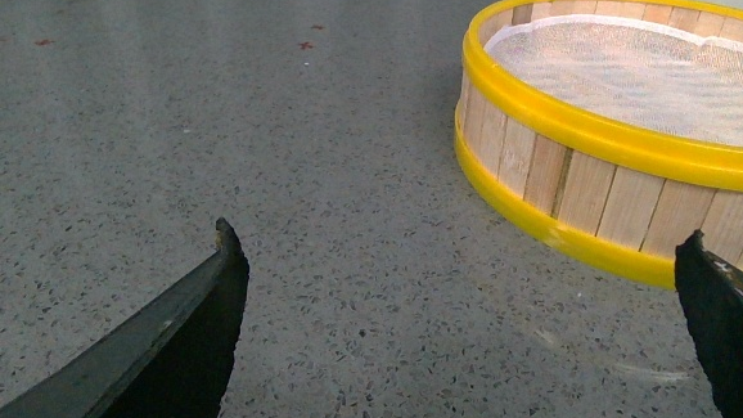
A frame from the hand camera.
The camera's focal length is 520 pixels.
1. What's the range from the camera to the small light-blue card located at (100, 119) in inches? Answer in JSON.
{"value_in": null}
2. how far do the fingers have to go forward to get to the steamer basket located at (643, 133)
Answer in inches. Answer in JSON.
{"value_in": 3.4}
